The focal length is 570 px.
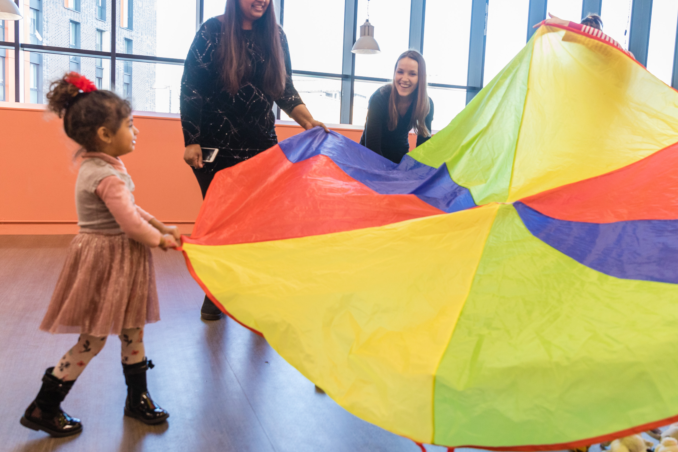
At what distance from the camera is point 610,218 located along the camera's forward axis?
1498mm

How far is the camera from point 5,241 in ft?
12.7

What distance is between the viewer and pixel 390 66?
7.10 m

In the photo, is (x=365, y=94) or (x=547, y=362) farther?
(x=365, y=94)

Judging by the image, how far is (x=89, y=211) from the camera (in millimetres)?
1395

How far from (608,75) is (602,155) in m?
0.39

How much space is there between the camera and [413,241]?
4.81ft

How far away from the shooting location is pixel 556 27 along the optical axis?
79.1 inches

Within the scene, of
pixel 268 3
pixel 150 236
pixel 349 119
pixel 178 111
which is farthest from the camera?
pixel 349 119

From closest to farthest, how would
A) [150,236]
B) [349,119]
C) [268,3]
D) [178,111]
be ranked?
[150,236]
[268,3]
[178,111]
[349,119]

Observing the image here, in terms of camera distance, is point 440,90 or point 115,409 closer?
point 115,409

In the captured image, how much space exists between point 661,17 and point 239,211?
838 cm

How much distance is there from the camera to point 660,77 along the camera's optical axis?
26.6 feet

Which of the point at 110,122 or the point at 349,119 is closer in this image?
the point at 110,122

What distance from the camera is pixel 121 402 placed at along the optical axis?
163 cm

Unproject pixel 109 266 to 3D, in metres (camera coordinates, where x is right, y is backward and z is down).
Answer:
(-0.56, -1.39, 0.10)

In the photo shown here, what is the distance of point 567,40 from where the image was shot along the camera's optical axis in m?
2.03

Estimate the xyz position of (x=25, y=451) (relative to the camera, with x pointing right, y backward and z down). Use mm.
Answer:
(-734, -1342, 528)

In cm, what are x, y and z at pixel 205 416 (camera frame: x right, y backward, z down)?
(-36, -157, 52)

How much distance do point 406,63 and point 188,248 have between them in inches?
60.8

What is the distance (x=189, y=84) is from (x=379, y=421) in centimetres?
154

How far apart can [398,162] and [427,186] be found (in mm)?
690

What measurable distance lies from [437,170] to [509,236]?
680mm
